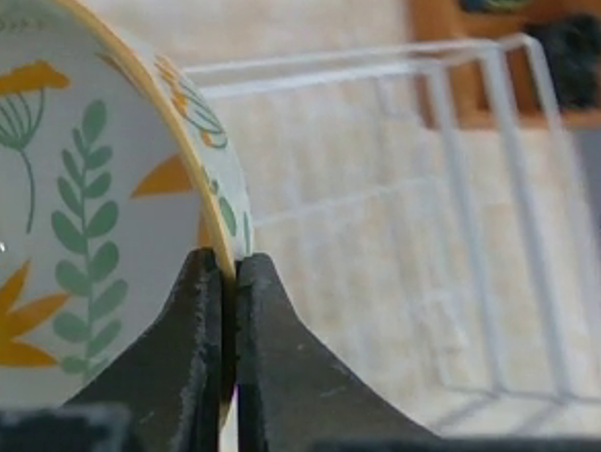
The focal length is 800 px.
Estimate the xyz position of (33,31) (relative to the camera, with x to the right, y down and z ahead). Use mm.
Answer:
(-60, -44, 174)

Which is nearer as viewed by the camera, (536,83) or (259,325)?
(259,325)

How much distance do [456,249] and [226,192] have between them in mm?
571

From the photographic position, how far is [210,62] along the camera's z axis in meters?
0.547

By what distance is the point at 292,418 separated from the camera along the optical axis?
0.078 m

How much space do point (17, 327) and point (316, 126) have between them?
426 millimetres

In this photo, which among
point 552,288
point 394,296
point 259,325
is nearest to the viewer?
point 259,325

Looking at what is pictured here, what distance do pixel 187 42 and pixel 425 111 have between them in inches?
9.36

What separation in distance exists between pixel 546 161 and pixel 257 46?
35.7 centimetres

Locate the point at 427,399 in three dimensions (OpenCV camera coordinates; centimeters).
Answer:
(9.9, 13.6, 65.3)

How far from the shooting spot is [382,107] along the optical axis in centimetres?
65.6

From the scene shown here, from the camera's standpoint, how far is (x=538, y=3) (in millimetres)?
758

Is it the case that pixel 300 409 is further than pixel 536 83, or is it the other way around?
pixel 536 83

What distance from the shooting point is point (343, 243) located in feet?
2.003

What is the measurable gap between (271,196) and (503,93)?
0.583 feet

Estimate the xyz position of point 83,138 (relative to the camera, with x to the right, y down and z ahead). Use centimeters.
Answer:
(-5.3, -2.1, 19.0)

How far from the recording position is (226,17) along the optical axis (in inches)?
22.05

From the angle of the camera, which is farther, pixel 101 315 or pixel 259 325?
pixel 101 315

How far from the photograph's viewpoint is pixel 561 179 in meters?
0.813

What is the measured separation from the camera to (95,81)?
0.596 feet

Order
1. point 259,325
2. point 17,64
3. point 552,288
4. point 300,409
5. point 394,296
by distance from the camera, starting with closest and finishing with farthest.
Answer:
point 300,409 < point 259,325 < point 17,64 < point 394,296 < point 552,288

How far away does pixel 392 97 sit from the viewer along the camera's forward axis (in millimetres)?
665

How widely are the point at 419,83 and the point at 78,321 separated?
535 millimetres
